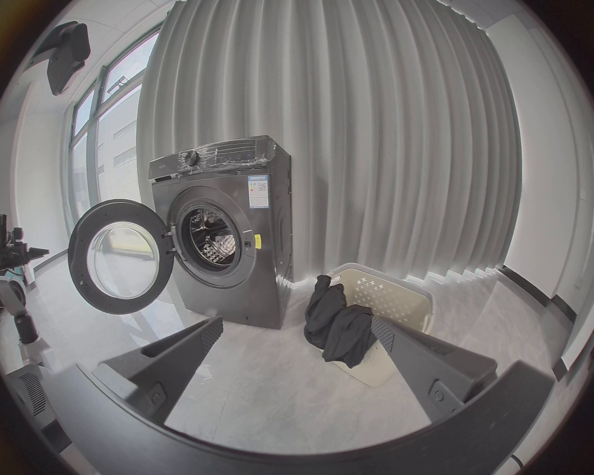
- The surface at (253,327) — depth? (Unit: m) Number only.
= 0.745
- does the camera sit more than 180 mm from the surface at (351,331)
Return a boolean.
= true
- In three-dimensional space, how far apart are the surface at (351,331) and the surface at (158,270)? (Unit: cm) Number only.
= 78.1
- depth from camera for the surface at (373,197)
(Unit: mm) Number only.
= 897
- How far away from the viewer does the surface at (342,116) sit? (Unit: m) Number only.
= 0.771
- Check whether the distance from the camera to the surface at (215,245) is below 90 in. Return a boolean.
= true
